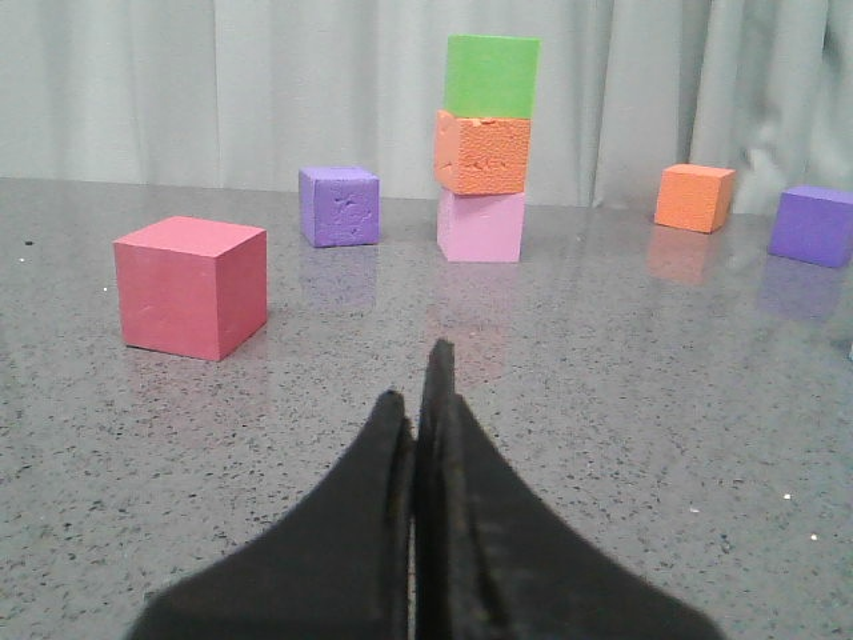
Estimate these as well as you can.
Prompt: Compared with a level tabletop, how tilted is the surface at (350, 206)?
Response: 88 deg

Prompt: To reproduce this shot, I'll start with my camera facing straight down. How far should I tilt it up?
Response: 67 deg

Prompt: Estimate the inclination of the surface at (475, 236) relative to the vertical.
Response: 2 deg

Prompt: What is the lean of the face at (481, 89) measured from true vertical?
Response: 2 deg

